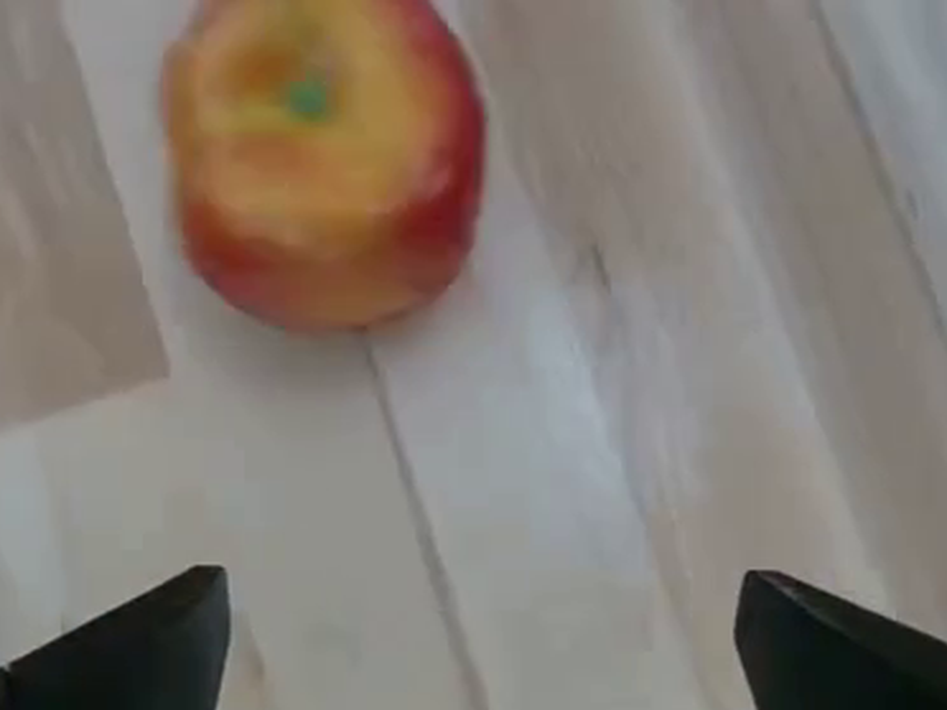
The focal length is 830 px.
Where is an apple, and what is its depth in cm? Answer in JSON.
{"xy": [324, 156], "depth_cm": 12.6}
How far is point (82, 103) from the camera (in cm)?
18.4
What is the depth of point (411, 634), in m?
0.174
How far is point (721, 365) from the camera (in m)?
0.177
